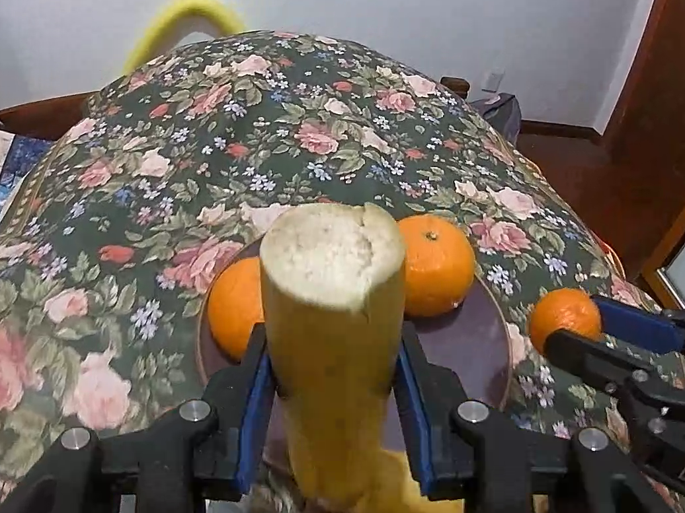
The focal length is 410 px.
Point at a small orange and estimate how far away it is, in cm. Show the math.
Location: (440, 257)
Endpoints: (434, 216), (442, 313)
Size in the image = sqrt((442 - 434)**2 + (313 - 216)**2) = 97 px
Actual size ~ 6.2 cm
Distance = focal length * actual size / size in the image = 410 * 6.2 / 97 = 26.2 cm
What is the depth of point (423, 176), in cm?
42.6
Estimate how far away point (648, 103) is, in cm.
156.4
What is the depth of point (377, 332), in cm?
8.4
